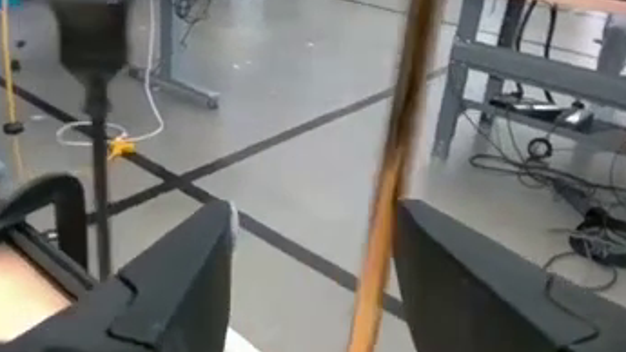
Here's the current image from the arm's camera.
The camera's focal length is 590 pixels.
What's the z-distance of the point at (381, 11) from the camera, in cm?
510.8 centimetres.
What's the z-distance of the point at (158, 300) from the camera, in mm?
67 millimetres.
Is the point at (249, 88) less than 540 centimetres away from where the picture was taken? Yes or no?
Yes.
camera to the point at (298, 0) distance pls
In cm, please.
513.1 centimetres.
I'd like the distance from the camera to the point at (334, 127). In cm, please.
289.9 centimetres.
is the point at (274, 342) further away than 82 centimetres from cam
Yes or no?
Yes.
